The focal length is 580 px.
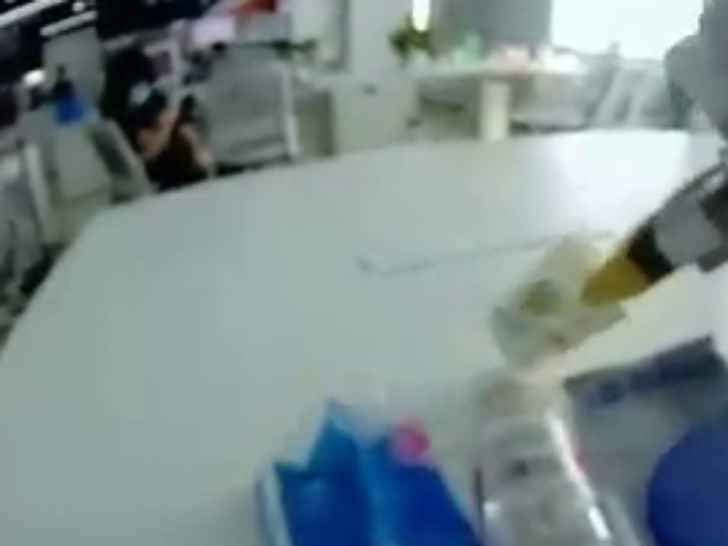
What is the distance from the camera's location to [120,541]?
301 millimetres

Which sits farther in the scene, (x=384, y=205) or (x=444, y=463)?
(x=384, y=205)

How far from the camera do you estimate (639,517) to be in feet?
0.748

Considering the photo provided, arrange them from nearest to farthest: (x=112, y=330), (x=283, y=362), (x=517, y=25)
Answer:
(x=283, y=362)
(x=112, y=330)
(x=517, y=25)

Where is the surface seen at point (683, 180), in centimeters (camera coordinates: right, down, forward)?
(51.9, -17.6, 85.9)

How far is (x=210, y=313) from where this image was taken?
0.562 metres

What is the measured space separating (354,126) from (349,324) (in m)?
2.883

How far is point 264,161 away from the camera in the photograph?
3.150 metres

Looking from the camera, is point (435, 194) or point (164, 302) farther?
point (435, 194)

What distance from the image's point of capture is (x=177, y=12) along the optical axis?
2890 millimetres

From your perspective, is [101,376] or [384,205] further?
[384,205]

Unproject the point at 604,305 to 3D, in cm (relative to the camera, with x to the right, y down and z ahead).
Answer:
(13.6, 1.7, 30.9)

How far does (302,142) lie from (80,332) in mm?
2854

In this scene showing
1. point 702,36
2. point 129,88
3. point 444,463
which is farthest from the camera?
point 129,88

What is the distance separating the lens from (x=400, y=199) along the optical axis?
0.832 meters

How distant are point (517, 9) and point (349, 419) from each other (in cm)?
512.3

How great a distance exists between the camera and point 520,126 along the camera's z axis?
3.050 meters

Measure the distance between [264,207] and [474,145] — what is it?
19.26 inches

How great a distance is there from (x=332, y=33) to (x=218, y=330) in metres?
5.469

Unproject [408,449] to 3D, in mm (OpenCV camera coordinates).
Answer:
(24, 100, 319)

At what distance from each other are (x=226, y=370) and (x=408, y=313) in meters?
0.164

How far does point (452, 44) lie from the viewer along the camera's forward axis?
11.859ft

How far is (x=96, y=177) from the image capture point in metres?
3.272
